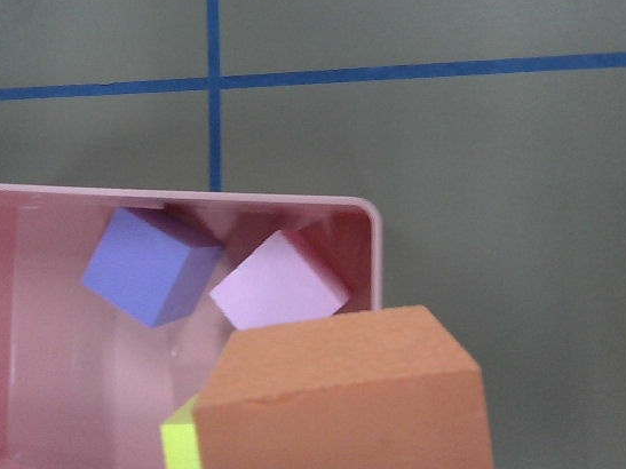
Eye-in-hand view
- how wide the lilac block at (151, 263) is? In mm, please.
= 81
